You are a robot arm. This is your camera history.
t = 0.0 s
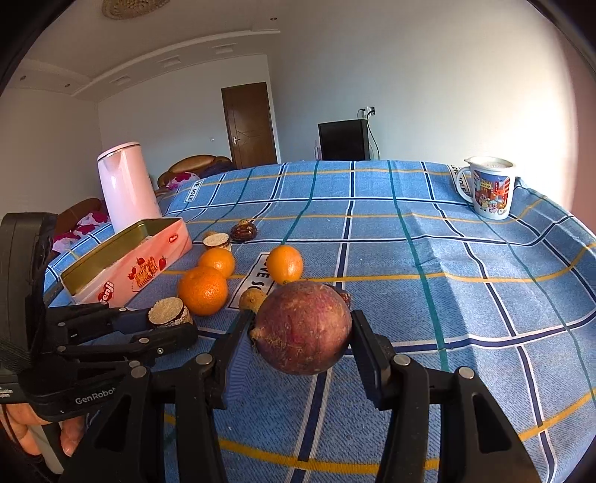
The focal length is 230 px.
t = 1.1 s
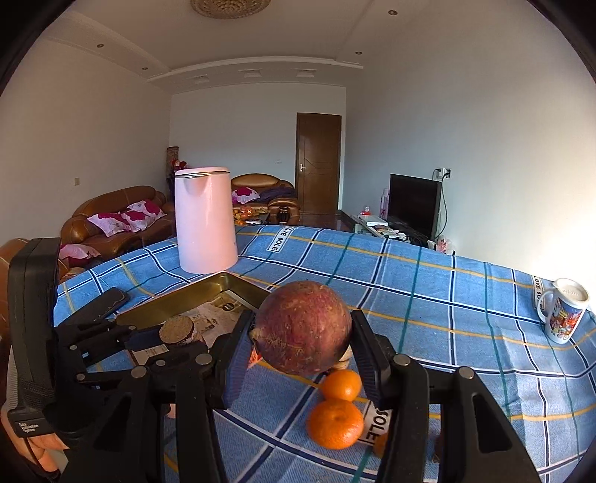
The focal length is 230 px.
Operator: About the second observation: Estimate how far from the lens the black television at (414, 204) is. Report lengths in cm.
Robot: 166 cm.
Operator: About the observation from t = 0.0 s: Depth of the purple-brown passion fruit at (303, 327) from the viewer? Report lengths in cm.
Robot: 9 cm.
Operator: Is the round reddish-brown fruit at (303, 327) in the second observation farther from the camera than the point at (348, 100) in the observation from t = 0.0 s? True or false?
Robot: False.
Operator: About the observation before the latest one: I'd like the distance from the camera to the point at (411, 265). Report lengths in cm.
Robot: 21 cm.
